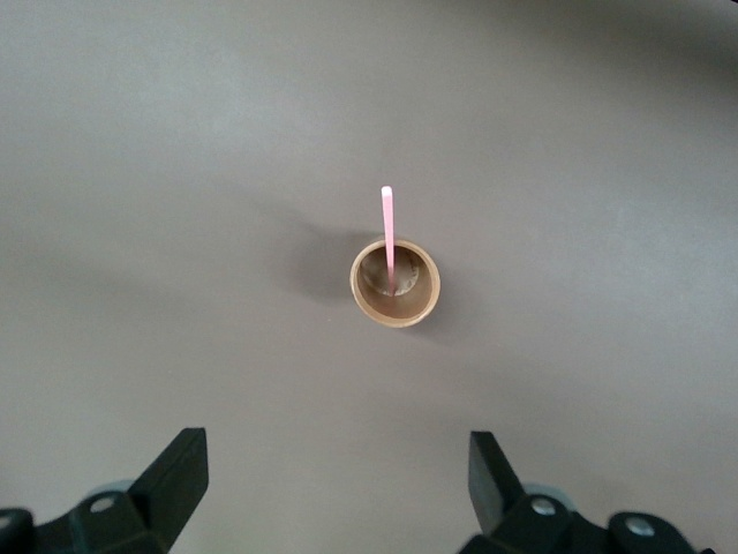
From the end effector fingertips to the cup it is 320 mm.
